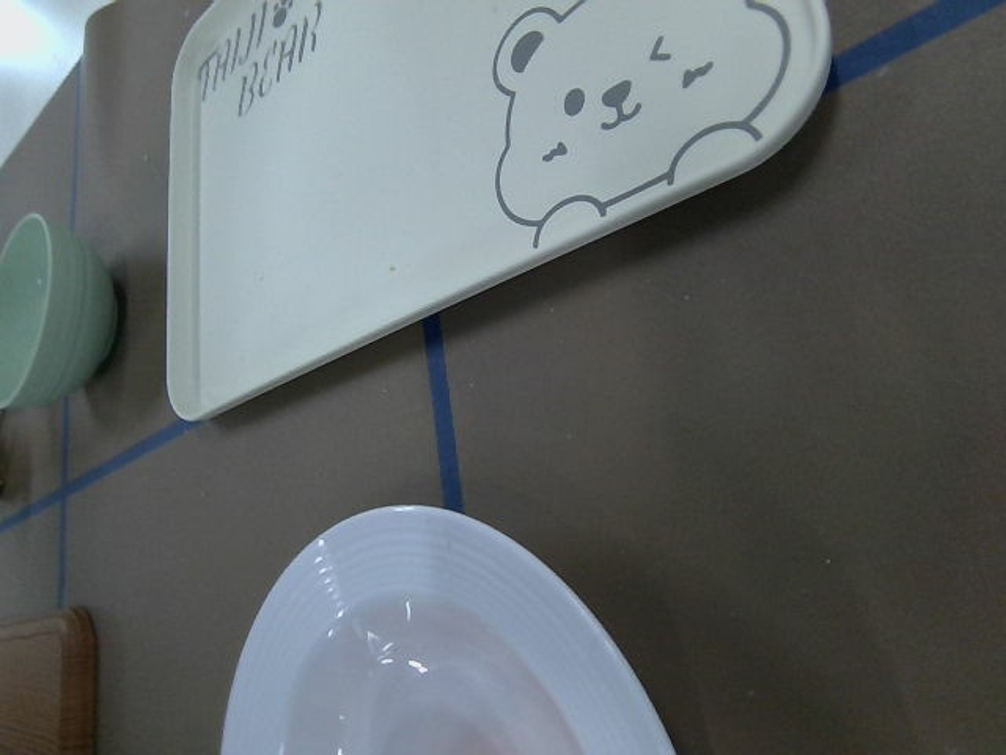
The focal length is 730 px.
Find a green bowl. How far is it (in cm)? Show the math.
Pixel: (57, 299)
Endpoints: (58, 225), (58, 398)
Apparent size = 398 - 225 = 173 px
Physical size ~ 11.8 cm
Depth = focal length * physical size / apparent size = 730 * 11.8 / 173 = 49.8 cm
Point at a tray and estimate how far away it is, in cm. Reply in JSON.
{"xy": [382, 158], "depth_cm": 34.5}
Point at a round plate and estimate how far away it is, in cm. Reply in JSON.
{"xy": [414, 633], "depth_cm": 26.1}
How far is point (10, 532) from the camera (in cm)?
61.0
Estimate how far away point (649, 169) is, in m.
0.246
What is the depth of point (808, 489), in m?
0.200
